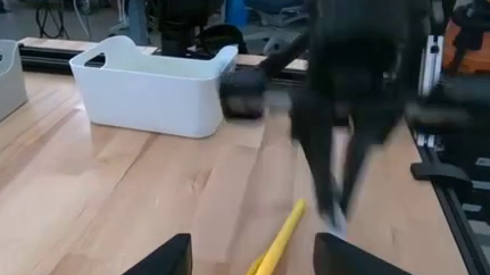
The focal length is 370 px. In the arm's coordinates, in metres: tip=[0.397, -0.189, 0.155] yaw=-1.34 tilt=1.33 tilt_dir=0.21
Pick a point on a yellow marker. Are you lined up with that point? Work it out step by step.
Yellow marker: at (273, 257)
Spot straight below the gripper: below the picture
Gap right in the picture: about 0.042 m
Gap up in the picture: about 0.141 m
Picture right, in the arm's axes = (cos(yaw), sin(yaw)) = (cos(-1.34), sin(-1.34)) = (0.229, -0.973)
Picture up, in the arm's axes = (-sin(yaw), cos(yaw)) = (0.973, 0.229)
Move = gap right * picture right + gap up * picture up = 0.042 * (0.229, -0.973) + 0.141 * (0.973, 0.229) = (0.147, -0.009) m
New position = tip + move = (0.397, -0.189) + (0.147, -0.009) = (0.544, -0.198) m
Distance to move = sqrt(0.147^2 + (-0.009)^2) = 0.147 m
Lined up (within 0.02 m)? 0.147 >= 0.02, so no
